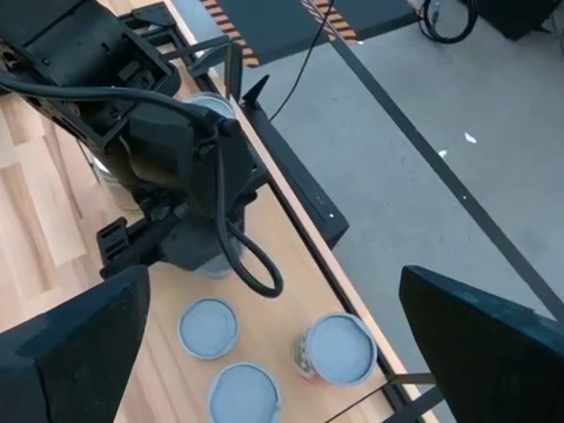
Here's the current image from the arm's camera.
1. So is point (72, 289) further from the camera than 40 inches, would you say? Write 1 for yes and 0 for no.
0
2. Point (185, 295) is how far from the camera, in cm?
about 43.5 centimeters
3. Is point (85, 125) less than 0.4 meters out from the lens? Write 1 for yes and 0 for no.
1
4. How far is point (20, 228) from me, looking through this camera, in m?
about 0.477 meters
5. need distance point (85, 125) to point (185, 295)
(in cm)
about 25.1 centimeters
